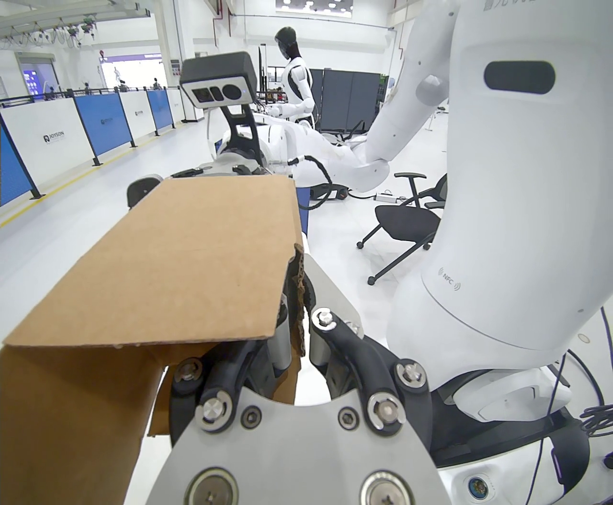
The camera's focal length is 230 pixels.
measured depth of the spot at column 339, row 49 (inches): 221
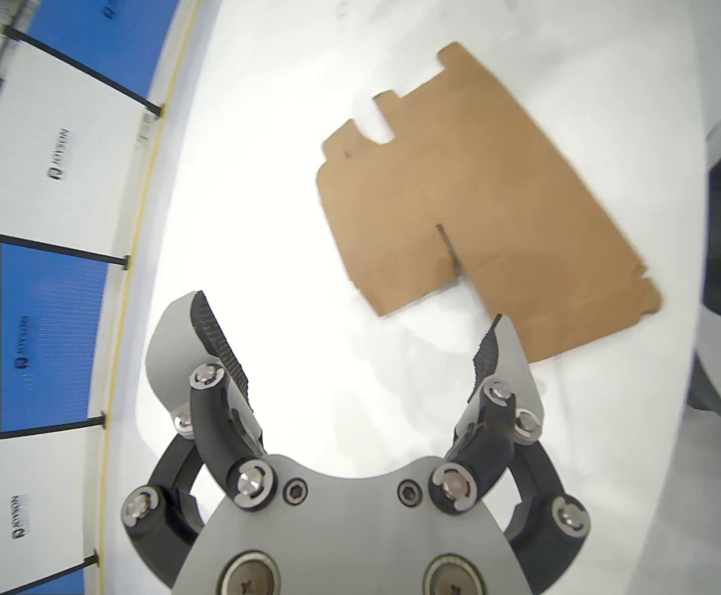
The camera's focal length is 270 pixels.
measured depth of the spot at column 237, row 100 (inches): 14
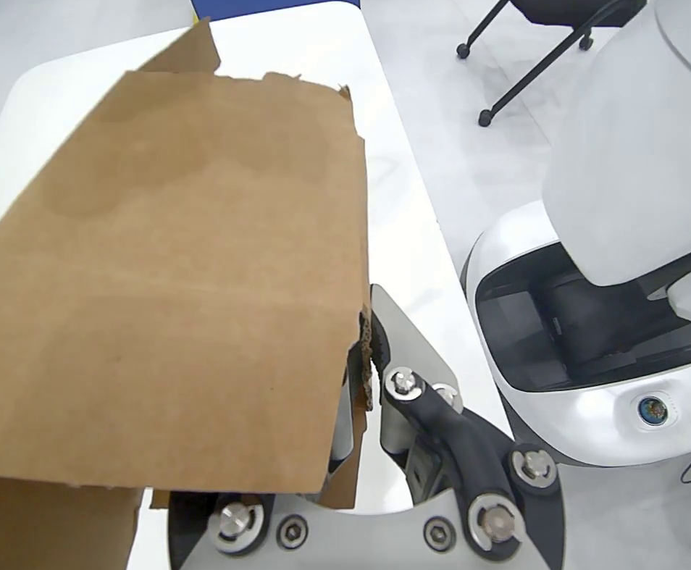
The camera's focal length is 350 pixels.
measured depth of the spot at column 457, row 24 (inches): 65
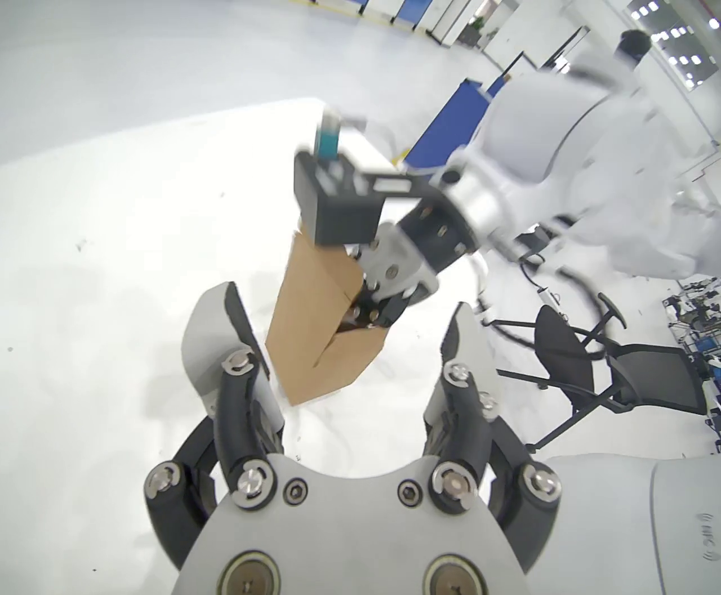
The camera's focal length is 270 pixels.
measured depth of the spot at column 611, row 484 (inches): 10
